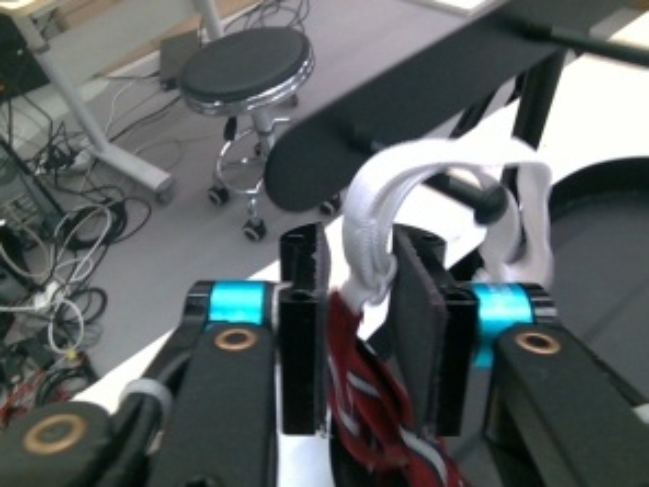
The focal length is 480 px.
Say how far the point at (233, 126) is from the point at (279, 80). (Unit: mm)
Close to 159 mm.
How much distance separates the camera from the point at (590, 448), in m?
It's 0.049 m away.
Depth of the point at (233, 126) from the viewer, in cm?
108.0 cm, roughly.
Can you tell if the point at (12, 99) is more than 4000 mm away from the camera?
no
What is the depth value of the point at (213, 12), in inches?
The point at (213, 12) sits about 65.5 in away.
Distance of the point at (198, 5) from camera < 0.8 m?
no
